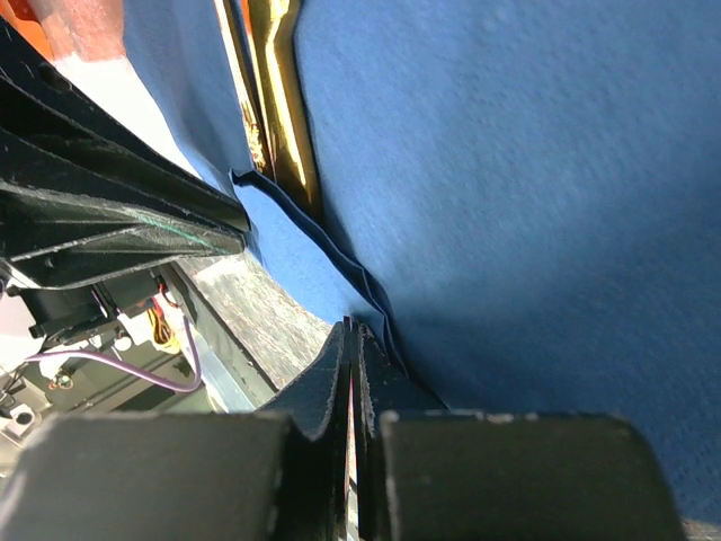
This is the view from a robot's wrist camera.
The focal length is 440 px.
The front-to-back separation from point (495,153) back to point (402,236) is 32 mm.
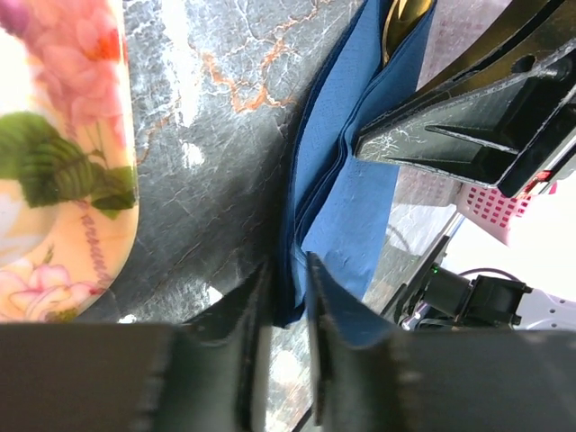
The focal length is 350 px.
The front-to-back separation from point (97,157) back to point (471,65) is 97 mm.
